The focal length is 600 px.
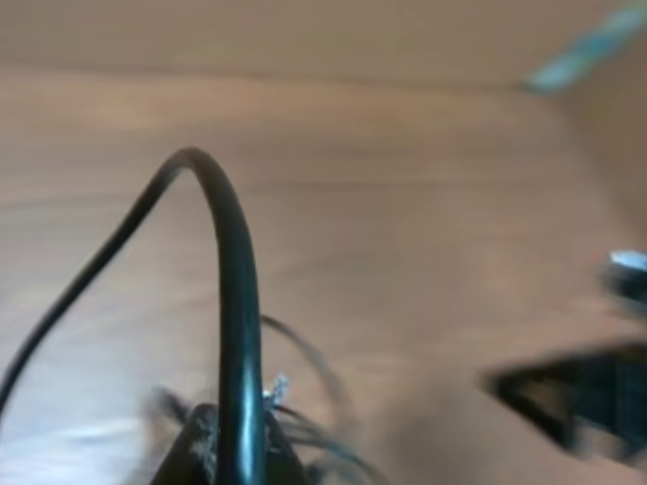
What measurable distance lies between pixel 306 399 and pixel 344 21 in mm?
395

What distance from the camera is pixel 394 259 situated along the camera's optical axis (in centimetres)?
68.5

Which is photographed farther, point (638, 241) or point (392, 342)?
point (638, 241)

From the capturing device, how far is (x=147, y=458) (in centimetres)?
47.2

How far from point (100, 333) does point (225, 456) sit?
47.2 centimetres

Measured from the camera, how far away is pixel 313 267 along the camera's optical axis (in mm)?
634

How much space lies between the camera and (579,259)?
81.7cm

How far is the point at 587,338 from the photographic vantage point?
75.0 centimetres

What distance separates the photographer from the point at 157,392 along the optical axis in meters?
0.500

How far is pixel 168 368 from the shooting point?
514 millimetres

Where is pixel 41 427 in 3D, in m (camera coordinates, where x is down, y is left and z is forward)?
(0.146, 0.221, 0.447)

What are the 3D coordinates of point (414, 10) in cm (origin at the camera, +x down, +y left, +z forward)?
(-25.6, -9.8, 66.7)

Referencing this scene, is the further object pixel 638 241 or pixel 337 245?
pixel 638 241

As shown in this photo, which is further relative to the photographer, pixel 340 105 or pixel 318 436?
pixel 340 105

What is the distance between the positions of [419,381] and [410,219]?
0.648 feet

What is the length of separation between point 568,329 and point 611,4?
1.340ft

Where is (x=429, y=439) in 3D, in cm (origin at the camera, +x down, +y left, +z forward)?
(18.8, -9.8, 59.1)

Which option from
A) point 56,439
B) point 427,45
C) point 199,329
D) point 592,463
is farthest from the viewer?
point 427,45

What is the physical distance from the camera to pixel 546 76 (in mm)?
891

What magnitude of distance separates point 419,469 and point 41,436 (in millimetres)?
337

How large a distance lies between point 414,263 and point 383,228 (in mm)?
52

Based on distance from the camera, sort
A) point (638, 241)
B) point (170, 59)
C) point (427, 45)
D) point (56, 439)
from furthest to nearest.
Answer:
point (638, 241)
point (427, 45)
point (170, 59)
point (56, 439)

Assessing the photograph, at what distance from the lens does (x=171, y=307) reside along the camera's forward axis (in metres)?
0.543
